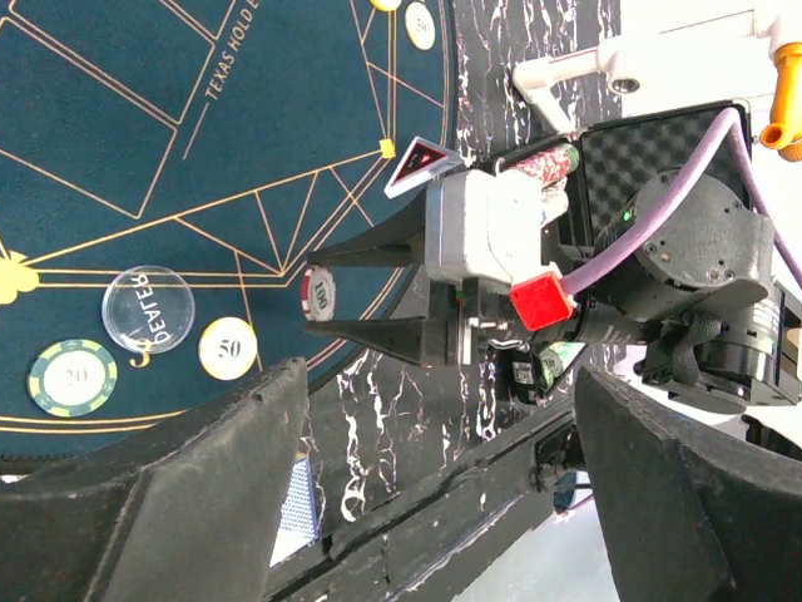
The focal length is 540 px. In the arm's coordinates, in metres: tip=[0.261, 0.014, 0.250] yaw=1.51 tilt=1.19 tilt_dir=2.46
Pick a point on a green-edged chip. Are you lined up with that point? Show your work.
Green-edged chip: at (74, 369)
Spot straight below the gripper: (78, 336)
Gap right in the picture ≈ -0.003 m
Gap up in the picture ≈ -0.017 m
Picture right, in the arm's axes = (cos(yaw), sin(yaw)) = (cos(1.51), sin(1.51)) = (0.061, 0.998)
Picture up, in the arm's axes = (-sin(yaw), cos(yaw)) = (-0.998, 0.061)
Move = gap right * picture right + gap up * picture up = -0.003 * (0.061, 0.998) + (-0.017) * (-0.998, 0.061) = (0.017, -0.004) m
Target = tip + move = (0.261, 0.014) + (0.017, -0.004) = (0.278, 0.010) m
Distance to move = sqrt(0.017^2 + (-0.004)^2) = 0.017 m
Lined up (within 0.02 m)? 0.017 < 0.02, so yes
